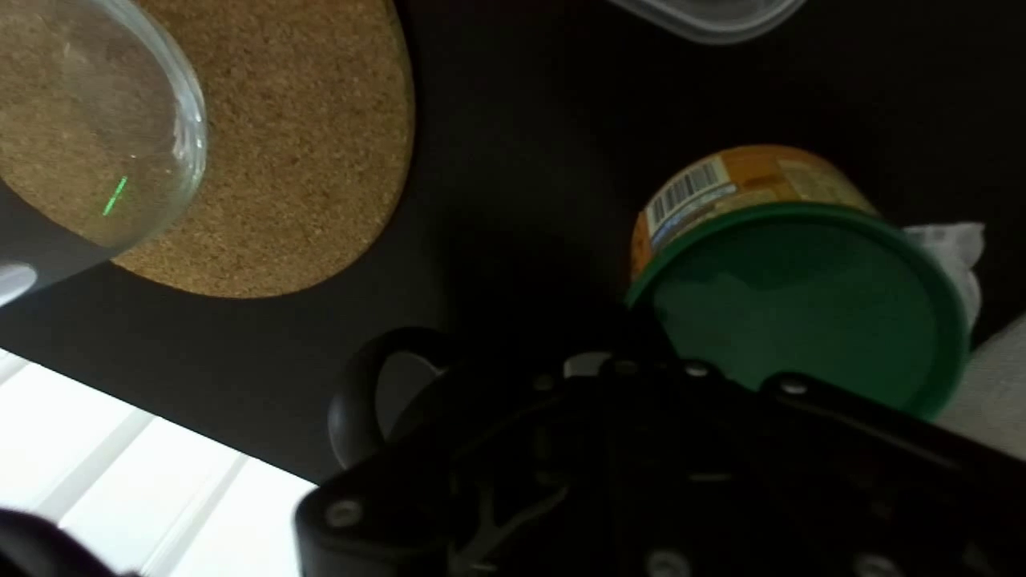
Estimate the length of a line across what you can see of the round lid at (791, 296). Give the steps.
True size ≈ 8.2 cm
Endpoints: (643, 273), (965, 325)
Size in the image = √((965 - 643)² + (325 - 273)²) = 326 px
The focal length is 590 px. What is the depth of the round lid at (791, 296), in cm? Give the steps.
Distance from the camera = focal length · true size / size in the image = 590 · 8.2 / 326 = 14.8 cm
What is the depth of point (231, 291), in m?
0.259
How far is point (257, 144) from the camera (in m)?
0.218
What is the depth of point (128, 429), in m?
0.797
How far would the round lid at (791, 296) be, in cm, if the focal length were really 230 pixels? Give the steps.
Distance from the camera = focal length · true size / size in the image = 230 · 8.2 / 326 = 5.8 cm
